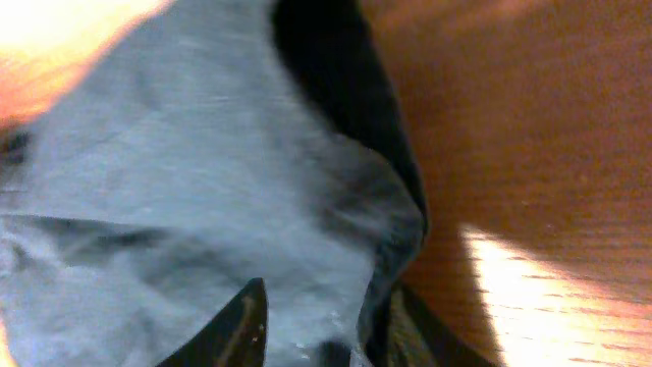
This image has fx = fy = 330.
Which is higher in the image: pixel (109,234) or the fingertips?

pixel (109,234)

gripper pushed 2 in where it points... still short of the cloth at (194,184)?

yes

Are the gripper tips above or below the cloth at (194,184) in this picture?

below

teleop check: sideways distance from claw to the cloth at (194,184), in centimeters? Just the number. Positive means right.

-6.9

